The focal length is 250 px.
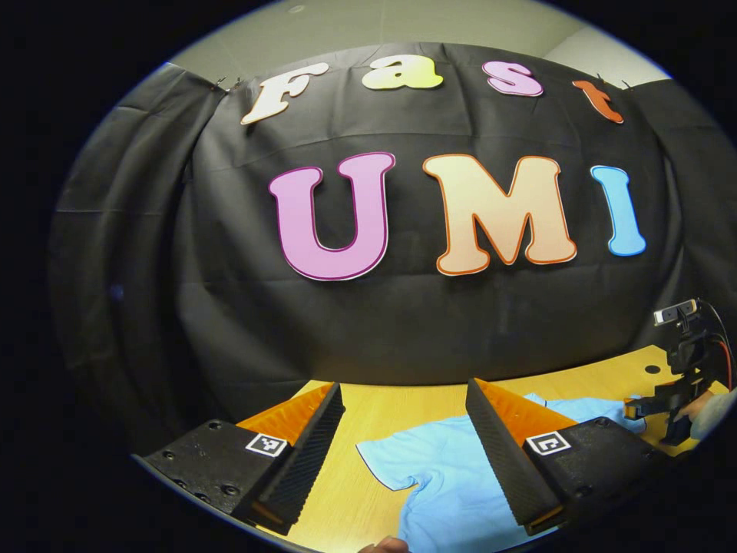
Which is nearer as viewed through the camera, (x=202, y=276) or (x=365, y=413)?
(x=365, y=413)

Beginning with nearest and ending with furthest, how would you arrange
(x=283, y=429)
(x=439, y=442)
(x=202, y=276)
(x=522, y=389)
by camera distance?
(x=283, y=429) → (x=439, y=442) → (x=522, y=389) → (x=202, y=276)

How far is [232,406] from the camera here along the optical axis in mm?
645

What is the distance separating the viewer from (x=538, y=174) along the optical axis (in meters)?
0.414

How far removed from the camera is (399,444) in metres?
0.334

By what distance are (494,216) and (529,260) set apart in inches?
5.11

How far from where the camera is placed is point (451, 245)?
0.471m

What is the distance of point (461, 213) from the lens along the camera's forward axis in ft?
1.516

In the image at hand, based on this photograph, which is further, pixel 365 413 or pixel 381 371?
pixel 381 371

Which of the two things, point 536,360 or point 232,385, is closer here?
point 536,360

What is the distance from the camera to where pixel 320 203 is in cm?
53.4

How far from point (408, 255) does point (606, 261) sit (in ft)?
1.606

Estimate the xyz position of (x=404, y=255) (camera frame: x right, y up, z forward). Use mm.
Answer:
(74, 49, 497)

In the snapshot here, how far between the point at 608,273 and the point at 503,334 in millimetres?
330

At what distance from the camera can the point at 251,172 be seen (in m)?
0.592

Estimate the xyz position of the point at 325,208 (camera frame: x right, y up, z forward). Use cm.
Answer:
(-10.2, 17.3, 53.3)

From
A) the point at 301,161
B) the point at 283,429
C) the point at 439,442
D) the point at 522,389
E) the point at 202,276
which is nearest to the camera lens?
the point at 283,429

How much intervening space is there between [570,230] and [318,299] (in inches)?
23.89

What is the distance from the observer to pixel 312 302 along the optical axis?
1.836 ft

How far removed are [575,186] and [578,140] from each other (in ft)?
0.605

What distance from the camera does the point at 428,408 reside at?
440 mm

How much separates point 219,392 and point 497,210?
1022 millimetres

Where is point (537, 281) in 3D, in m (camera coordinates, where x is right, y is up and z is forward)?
(0.359, -0.011, 0.434)
